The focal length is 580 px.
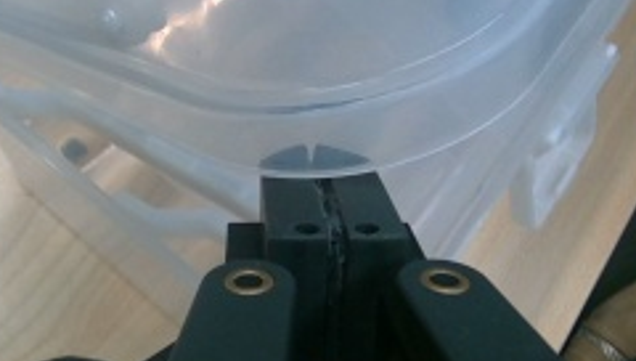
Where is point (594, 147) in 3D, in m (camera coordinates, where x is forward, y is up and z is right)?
(0.360, 0.019, 0.165)

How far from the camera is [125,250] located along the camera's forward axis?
255 millimetres

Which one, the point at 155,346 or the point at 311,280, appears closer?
the point at 311,280

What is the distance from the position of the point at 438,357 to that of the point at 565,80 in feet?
0.64

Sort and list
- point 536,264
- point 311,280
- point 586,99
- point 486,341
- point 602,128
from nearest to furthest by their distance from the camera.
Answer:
1. point 486,341
2. point 311,280
3. point 586,99
4. point 536,264
5. point 602,128

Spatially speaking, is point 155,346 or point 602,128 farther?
point 602,128

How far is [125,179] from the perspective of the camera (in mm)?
275

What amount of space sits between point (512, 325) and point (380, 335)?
2.3 cm

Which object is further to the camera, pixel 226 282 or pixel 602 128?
pixel 602 128

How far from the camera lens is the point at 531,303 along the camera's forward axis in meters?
0.31

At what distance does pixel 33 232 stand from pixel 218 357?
0.744 ft

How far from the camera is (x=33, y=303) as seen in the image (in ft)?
0.80

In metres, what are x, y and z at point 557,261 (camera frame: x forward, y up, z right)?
(0.322, -0.044, 0.129)

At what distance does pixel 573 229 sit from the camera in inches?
13.10

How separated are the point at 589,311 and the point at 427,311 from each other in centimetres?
35.3

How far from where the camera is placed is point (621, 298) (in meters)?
0.38

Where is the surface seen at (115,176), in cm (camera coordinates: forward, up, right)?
(27.4, 0.2, -9.9)

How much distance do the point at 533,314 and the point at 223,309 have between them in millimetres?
270

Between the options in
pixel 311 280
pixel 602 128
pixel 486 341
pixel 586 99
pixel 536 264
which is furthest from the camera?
pixel 602 128

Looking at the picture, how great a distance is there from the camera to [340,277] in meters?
0.09

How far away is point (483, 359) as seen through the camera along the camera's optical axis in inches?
2.49

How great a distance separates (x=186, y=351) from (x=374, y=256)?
1.38 inches

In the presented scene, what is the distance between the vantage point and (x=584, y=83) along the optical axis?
9.32 inches
